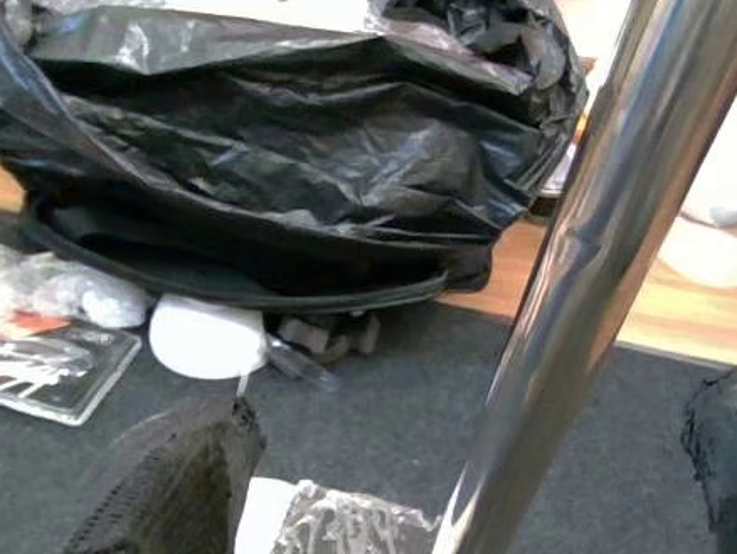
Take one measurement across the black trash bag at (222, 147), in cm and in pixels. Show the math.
Physical size ≈ 18.5 cm
Edges: (222, 17), (222, 300)
Size in the image = 300 - 17 = 283 px
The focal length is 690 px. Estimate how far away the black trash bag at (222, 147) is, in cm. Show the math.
Distance = focal length * physical size / size in the image = 690 * 18.5 / 283 = 45.1 cm
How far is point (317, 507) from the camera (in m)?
0.349
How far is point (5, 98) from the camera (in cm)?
41.0
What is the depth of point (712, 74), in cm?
8.0
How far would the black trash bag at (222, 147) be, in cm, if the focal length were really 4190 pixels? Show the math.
Distance = focal length * physical size / size in the image = 4190 * 18.5 / 283 = 273.9 cm
